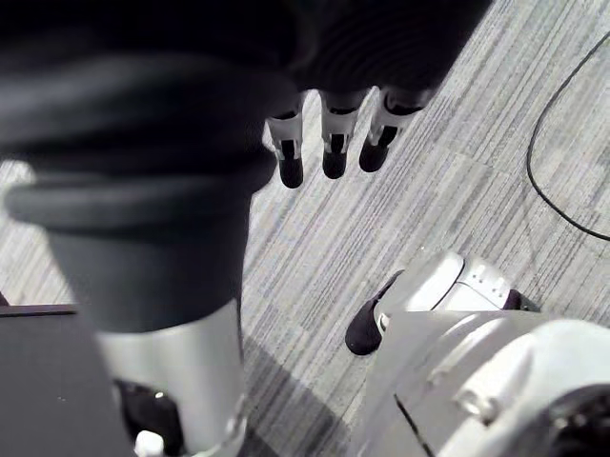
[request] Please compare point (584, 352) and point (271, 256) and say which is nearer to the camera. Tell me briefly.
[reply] Between point (271, 256) and point (584, 352), the nearer to the camera turns out to be point (584, 352).
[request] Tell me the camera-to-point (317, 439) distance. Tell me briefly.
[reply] Along the camera's viewing axis, point (317, 439) is 57.3 centimeters out.
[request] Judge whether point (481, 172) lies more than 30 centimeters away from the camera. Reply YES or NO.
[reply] YES
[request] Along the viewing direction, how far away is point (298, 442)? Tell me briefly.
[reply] The camera is separated from point (298, 442) by 58.8 centimeters.
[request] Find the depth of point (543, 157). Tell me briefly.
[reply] Relative to the camera, point (543, 157) sits at a depth of 53.7 centimeters.
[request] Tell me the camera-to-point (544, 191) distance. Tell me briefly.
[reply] Point (544, 191) is at a depth of 53.0 centimeters.
